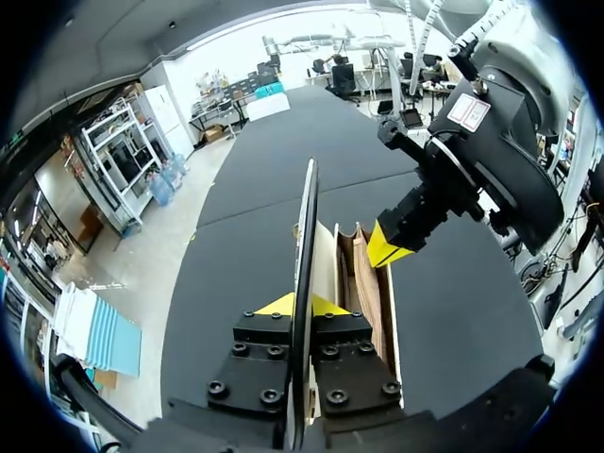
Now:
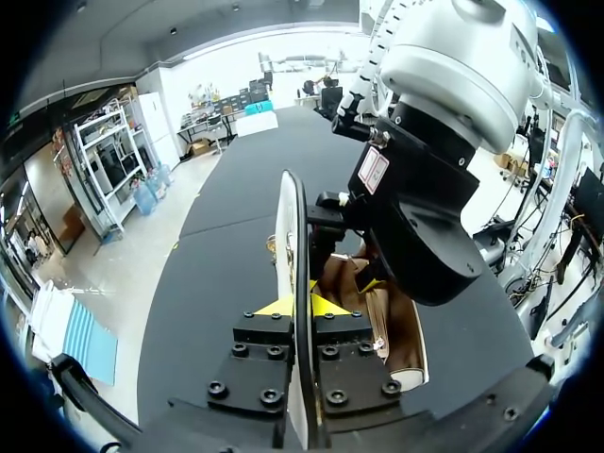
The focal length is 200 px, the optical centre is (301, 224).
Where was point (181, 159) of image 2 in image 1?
[195, 146]
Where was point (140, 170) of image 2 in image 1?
[154, 162]
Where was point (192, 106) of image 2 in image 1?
[202, 94]
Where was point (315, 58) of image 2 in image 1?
[321, 37]
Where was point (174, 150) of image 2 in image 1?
[187, 139]
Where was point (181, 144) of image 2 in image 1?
[194, 133]
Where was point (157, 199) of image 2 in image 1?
[173, 189]
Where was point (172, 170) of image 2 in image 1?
[186, 159]
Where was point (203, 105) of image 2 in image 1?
[212, 92]
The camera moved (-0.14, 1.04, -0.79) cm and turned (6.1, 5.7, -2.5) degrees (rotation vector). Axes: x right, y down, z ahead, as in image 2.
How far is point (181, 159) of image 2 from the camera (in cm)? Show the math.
In image 1: (195, 146)
Lens distortion: too large to triangulate
Depth by eye ≈ 427.1 cm
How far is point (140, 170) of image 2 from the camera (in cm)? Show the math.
In image 1: (154, 162)
Lens distortion: too large to triangulate
Depth by eye ≈ 274.2 cm
